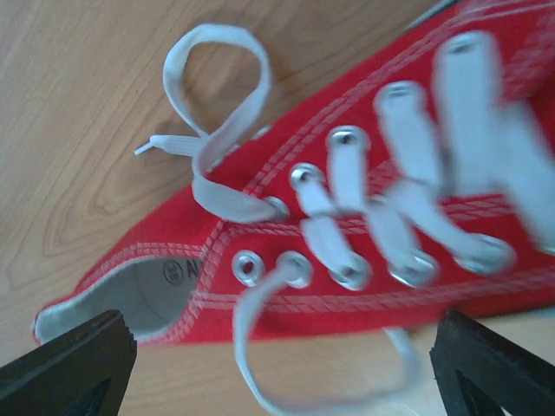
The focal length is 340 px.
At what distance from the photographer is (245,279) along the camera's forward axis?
0.100 m

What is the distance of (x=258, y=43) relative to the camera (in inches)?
5.67

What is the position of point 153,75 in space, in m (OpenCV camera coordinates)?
(-0.067, -0.071, 0.182)

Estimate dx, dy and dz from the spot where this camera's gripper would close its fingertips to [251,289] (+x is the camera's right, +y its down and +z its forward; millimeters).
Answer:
(-9, -11, 1)

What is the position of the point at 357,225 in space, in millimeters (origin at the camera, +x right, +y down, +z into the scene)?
(21, 5, 88)

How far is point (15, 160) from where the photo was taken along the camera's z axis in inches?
11.17

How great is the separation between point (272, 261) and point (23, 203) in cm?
29.3

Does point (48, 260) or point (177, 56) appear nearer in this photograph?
point (177, 56)

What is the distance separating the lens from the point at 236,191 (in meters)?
0.099

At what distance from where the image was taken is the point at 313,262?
0.093 meters

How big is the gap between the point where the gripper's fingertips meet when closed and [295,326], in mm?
6

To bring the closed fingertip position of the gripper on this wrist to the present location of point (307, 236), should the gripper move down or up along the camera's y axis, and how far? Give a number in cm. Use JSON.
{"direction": "up", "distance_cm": 2.6}

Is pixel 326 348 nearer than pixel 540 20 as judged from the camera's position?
No

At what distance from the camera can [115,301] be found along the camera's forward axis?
0.137 m

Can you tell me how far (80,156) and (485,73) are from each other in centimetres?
24.2

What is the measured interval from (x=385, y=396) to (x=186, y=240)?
0.111 metres

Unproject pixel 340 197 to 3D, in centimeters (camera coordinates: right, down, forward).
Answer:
(1.6, -0.3, 9.0)

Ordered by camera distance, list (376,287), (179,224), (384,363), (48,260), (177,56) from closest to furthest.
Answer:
1. (376,287)
2. (179,224)
3. (384,363)
4. (177,56)
5. (48,260)

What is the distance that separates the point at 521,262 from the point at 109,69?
8.64 inches

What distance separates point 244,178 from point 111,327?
0.053m

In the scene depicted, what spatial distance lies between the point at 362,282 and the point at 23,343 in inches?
16.04

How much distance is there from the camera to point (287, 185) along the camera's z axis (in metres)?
0.097

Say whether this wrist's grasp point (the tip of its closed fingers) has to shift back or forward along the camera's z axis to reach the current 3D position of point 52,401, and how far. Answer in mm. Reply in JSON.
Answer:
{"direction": "back", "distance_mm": 33}

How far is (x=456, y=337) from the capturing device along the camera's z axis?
8.0 centimetres

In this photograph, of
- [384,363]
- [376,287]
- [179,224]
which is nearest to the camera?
[376,287]

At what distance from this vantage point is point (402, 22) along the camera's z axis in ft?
0.381

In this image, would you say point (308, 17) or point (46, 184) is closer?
point (308, 17)
